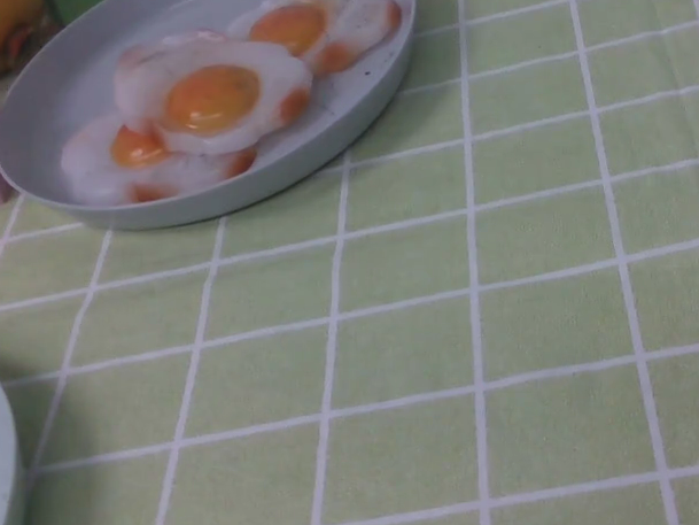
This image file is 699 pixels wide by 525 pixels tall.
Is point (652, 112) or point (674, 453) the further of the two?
point (652, 112)

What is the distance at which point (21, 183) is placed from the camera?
1.416 feet

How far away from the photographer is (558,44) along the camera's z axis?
413mm

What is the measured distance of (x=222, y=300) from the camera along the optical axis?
1.216 ft

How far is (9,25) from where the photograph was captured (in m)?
0.52

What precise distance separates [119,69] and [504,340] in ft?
0.74

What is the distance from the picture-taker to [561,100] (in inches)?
15.22

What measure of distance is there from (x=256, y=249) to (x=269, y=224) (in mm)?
13

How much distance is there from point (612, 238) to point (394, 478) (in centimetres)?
10.5

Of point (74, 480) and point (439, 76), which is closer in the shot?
point (74, 480)

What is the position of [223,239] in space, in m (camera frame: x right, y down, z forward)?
(-0.046, -0.009, 0.394)

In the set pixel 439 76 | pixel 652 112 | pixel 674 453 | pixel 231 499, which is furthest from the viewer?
pixel 439 76

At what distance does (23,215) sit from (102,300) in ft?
0.26

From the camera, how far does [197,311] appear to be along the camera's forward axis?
37.0 cm

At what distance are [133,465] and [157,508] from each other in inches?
0.79

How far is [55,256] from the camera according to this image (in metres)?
0.42

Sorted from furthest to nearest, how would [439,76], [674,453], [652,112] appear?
1. [439,76]
2. [652,112]
3. [674,453]

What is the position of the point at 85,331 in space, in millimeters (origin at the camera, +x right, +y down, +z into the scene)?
(-93, 24, 383)

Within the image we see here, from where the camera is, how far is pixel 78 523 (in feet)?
1.05

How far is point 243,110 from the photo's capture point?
0.42m

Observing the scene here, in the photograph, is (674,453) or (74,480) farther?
(74,480)

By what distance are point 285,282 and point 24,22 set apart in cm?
23.8

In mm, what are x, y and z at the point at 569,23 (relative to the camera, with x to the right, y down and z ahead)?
(90, -98, 420)
